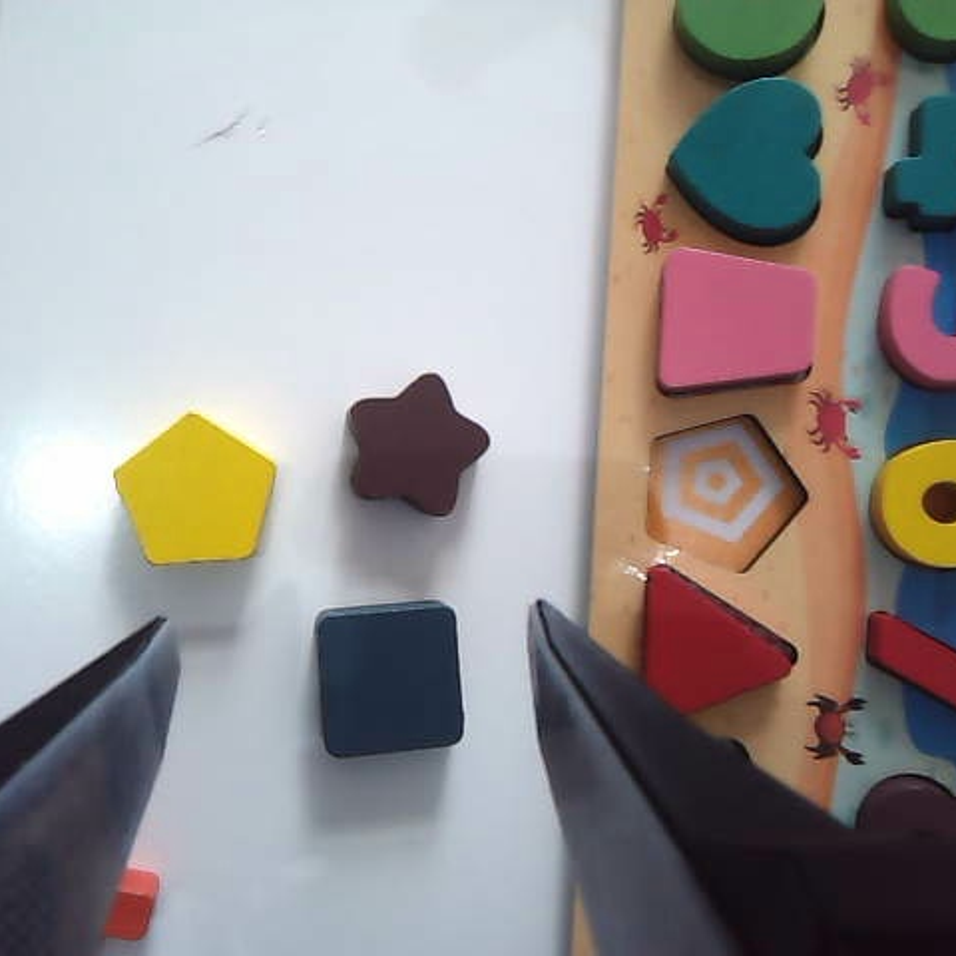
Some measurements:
the depth at the dark navy cube at pixel (385, 656)?
=> Somewhere near 208 mm.
How much jaw opening does the dark navy cube at pixel (385, 656) require?
=> Just about 31 mm.
Could you estimate how far the star cut-out at pixel (417, 443) is from the camera?
=> It's about 212 mm away.
